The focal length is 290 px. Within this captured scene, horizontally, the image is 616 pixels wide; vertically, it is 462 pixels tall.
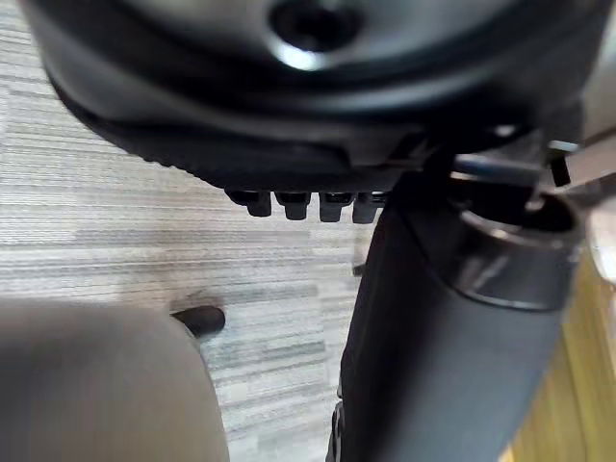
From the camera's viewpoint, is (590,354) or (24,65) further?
(24,65)

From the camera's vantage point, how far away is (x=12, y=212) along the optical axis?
45.4 cm

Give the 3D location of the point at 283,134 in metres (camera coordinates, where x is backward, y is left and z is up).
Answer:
(-0.050, 0.006, 0.020)

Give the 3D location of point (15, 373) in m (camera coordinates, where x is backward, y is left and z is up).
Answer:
(-0.074, 0.081, -0.034)

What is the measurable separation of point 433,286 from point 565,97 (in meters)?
0.033

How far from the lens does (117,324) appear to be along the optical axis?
4.62 inches

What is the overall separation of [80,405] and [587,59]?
0.132m

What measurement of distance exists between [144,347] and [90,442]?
3.5 cm

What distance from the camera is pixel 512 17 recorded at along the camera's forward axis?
3.2 centimetres

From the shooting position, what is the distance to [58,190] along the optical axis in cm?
48.6

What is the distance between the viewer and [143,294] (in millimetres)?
513

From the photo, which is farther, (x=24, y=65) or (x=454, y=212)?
(x=24, y=65)

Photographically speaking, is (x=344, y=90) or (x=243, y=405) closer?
(x=344, y=90)

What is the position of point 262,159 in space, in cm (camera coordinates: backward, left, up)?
(-5.7, 1.2, 1.7)

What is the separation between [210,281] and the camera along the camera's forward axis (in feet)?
1.837

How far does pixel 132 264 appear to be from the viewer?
20.23 inches

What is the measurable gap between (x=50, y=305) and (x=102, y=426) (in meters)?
0.057

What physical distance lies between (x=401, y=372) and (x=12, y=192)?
0.668 m

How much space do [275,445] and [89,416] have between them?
22.94 inches

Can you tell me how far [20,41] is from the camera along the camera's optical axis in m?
0.494

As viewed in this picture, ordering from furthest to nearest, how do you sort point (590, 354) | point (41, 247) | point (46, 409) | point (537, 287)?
point (41, 247) → point (590, 354) → point (46, 409) → point (537, 287)

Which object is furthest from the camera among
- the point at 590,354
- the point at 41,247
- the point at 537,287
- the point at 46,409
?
the point at 41,247

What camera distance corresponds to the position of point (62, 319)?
0.326 feet
